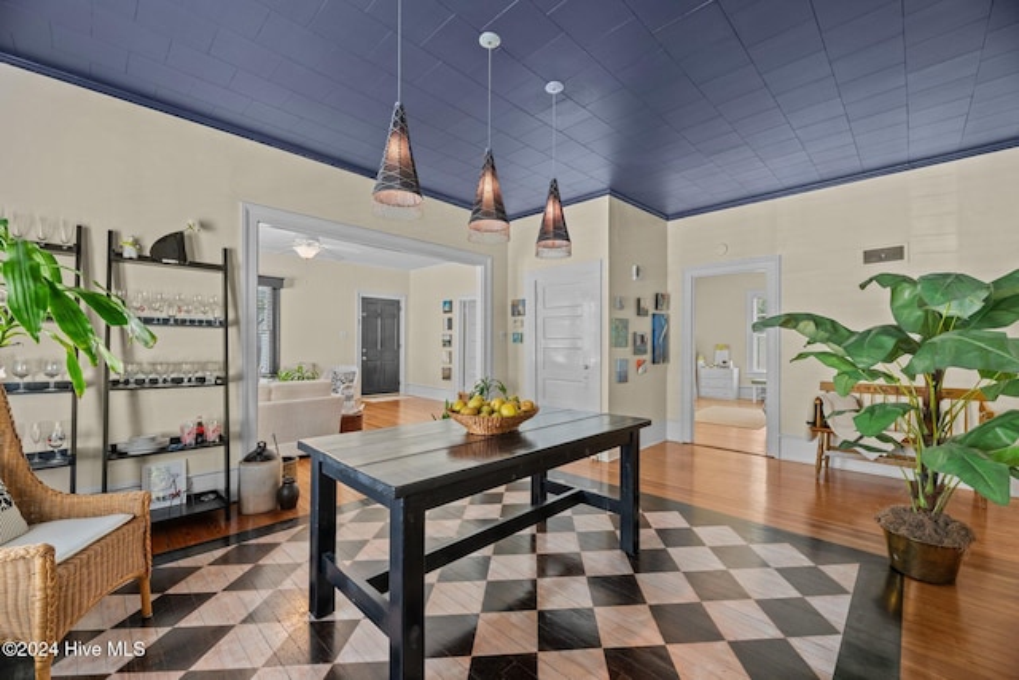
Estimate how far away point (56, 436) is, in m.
2.637
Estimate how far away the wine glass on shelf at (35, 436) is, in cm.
259.2
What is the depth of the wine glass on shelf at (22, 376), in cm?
253.1
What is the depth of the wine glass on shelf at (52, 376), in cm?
264.1
